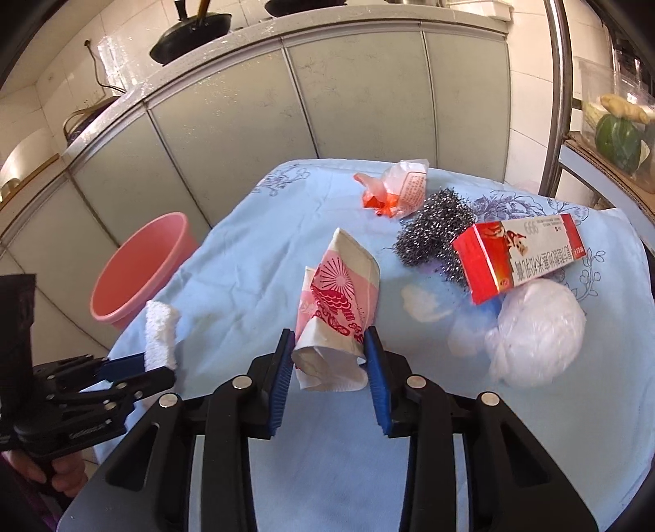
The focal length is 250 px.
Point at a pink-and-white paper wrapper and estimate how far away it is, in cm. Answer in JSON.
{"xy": [337, 305], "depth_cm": 12.7}
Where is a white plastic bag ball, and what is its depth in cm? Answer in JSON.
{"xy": [535, 340], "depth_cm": 8.9}
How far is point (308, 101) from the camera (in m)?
0.556
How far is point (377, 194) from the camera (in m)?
0.210
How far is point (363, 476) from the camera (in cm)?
10.5
